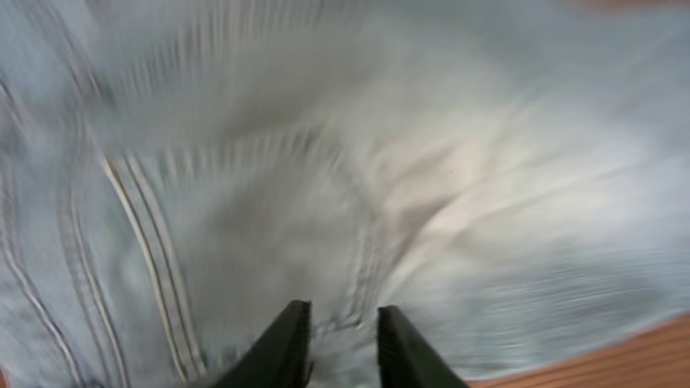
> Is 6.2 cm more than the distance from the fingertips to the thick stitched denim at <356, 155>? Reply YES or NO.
NO.
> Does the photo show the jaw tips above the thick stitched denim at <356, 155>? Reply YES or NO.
NO.
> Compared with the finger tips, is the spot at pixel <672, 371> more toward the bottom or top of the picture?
Bottom.
